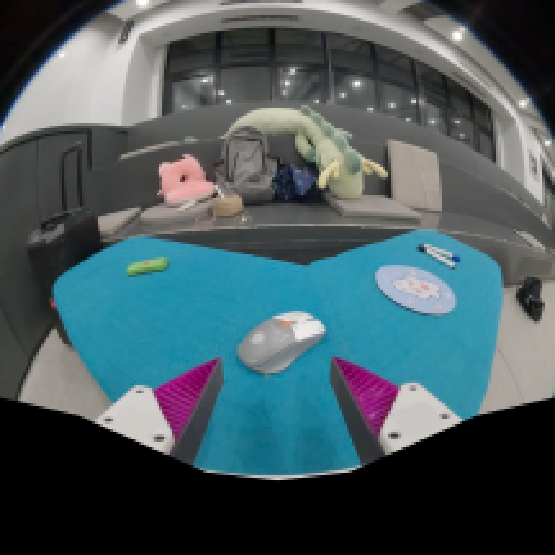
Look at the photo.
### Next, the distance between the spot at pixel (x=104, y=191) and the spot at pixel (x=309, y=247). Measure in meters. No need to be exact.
1.48 meters

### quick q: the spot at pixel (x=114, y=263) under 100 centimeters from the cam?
yes

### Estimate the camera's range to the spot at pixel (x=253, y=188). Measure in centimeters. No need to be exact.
107 centimeters

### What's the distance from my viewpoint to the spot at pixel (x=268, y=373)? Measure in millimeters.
261 millimeters

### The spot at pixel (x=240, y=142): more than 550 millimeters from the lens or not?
yes

